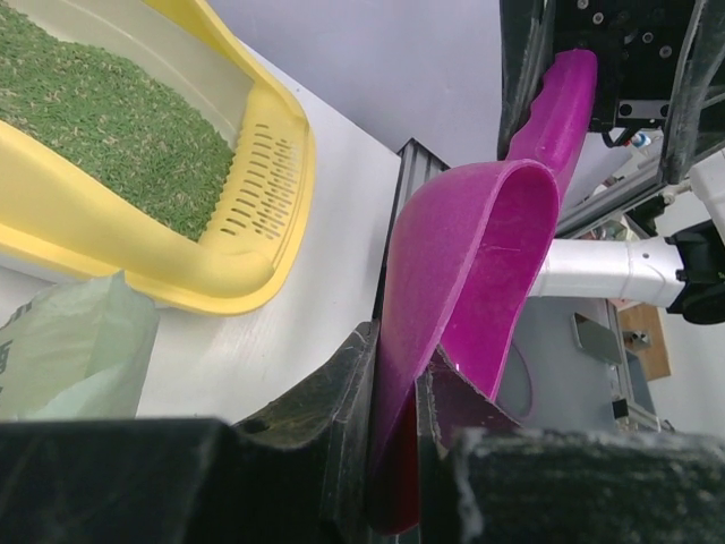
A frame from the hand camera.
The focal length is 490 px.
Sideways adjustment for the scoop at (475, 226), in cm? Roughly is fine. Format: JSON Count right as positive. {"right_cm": 2}
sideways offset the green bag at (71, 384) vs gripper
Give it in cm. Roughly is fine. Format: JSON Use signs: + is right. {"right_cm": -12}
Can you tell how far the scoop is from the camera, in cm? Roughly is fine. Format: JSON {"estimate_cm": 12}
